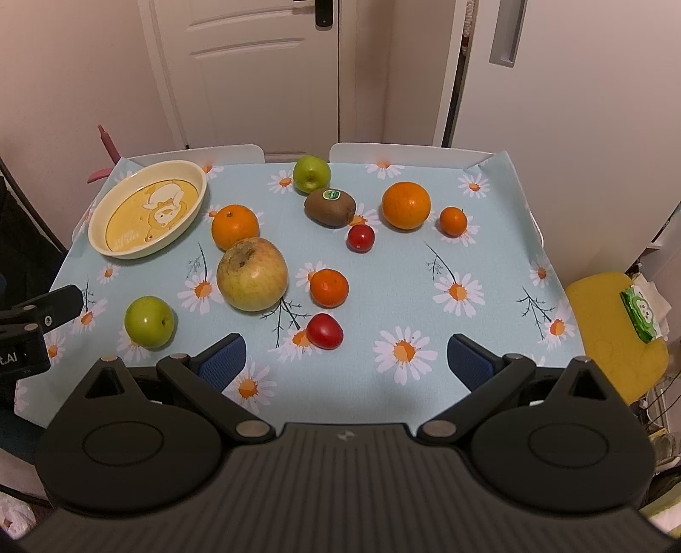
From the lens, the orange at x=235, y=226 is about 347 millimeters away.
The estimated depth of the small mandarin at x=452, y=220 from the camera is 373 millimeters.
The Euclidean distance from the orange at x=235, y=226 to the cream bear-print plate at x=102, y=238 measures 234 millimeters.
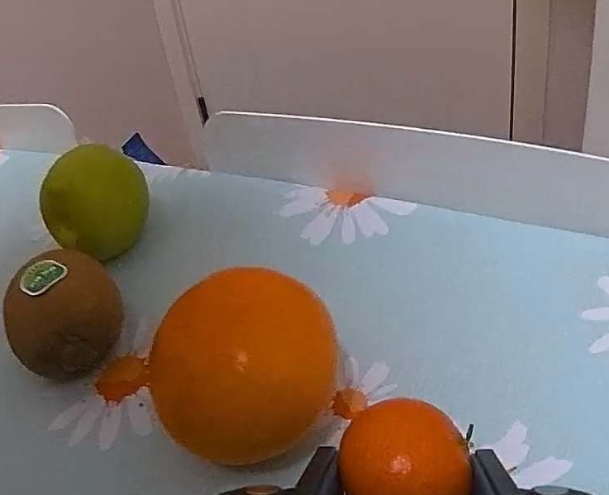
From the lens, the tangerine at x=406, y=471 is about 119 millimeters away.
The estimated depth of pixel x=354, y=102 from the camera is 1309 millimeters.
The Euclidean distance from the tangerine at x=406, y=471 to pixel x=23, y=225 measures 283 millimeters.
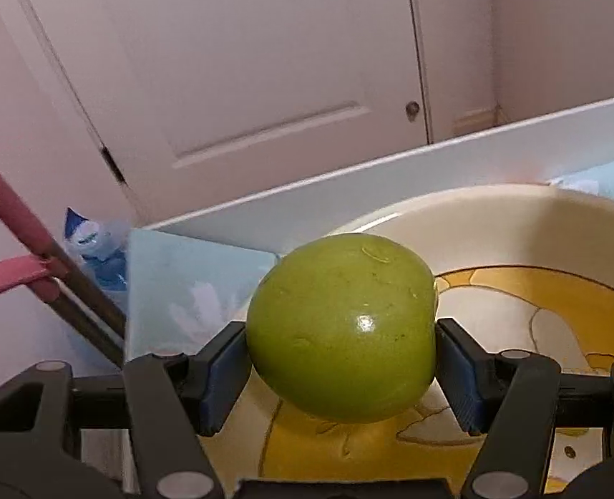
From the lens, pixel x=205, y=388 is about 109 millimeters away.
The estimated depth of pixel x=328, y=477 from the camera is 169 millimeters.
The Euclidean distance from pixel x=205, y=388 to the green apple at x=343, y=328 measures 35 millimeters.
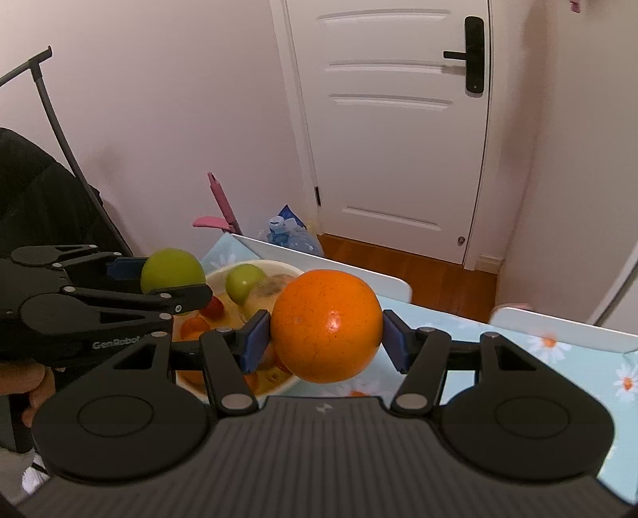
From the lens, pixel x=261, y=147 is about 1136 millimeters away.
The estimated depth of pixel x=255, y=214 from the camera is 1211 millimeters.
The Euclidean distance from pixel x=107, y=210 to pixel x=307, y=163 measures 947 millimeters.
